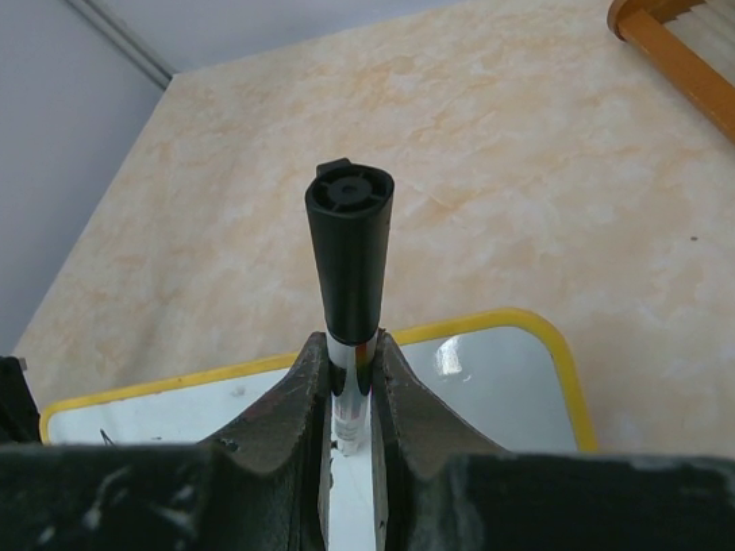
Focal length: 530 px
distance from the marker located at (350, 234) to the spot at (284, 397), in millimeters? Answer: 39 millimeters
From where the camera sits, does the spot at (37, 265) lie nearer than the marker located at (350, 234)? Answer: Nope
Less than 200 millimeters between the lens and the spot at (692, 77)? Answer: Nope
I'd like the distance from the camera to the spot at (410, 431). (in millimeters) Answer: 85 millimeters
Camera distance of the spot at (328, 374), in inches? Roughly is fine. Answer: 5 inches
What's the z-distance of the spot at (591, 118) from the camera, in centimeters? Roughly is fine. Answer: 39 centimeters
